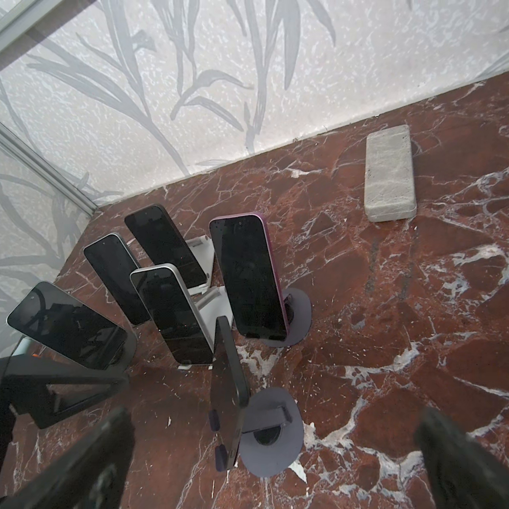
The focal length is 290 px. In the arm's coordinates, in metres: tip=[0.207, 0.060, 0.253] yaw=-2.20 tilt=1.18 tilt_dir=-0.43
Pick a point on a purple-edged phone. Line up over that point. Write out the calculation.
Purple-edged phone: pixel (241, 239)
Spot straight below the gripper: (383, 474)
Error right in the picture ≈ -0.087 m
Error up in the picture ≈ 0.188 m
Picture right, in the arm's axes = (cos(yaw), sin(yaw)) = (cos(-2.20), sin(-2.20)) = (-0.589, -0.808)
Picture up, in the arm's axes = (-sin(yaw), cos(yaw)) = (0.808, -0.589)
Move = error right * picture right + error up * picture up = -0.087 * (-0.589, -0.808) + 0.188 * (0.808, -0.589) = (0.203, -0.040) m
New position = tip + move = (0.207, 0.060) + (0.203, -0.040) = (0.410, 0.020) m
Length of the move = sqrt(0.203^2 + (-0.040)^2) = 0.207 m
Lined up already (within 0.02 m)? 0.207 >= 0.02, so no
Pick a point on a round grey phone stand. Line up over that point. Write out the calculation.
Round grey phone stand: pixel (272, 440)
Spot straight below the gripper: (383, 474)
Error right in the picture ≈ -0.114 m
Error up in the picture ≈ 0.031 m
Picture right, in the arm's axes = (cos(yaw), sin(yaw)) = (cos(-2.20), sin(-2.20)) = (-0.589, -0.808)
Picture up, in the arm's axes = (-sin(yaw), cos(yaw)) = (0.808, -0.589)
Move = error right * picture right + error up * picture up = -0.114 * (-0.589, -0.808) + 0.031 * (0.808, -0.589) = (0.092, 0.074) m
New position = tip + move = (0.207, 0.060) + (0.092, 0.074) = (0.299, 0.134) m
Length of the move = sqrt(0.092^2 + 0.074^2) = 0.118 m
Lined up already (within 0.02 m)? 0.118 >= 0.02, so no
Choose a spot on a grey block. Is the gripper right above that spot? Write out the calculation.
Grey block: pixel (390, 202)
Spot straight below the gripper: (383, 474)
Error right in the picture ≈ 0.077 m
Error up in the picture ≈ 0.283 m
Picture right, in the arm's axes = (cos(yaw), sin(yaw)) = (cos(-2.20), sin(-2.20)) = (-0.589, -0.808)
Picture up, in the arm's axes = (-sin(yaw), cos(yaw)) = (0.808, -0.589)
Move = error right * picture right + error up * picture up = 0.077 * (-0.589, -0.808) + 0.283 * (0.808, -0.589) = (0.183, -0.229) m
New position = tip + move = (0.207, 0.060) + (0.183, -0.229) = (0.390, -0.169) m
Length of the move = sqrt(0.183^2 + (-0.229)^2) = 0.293 m
Lined up (within 0.02 m)? 0.293 >= 0.02, so no
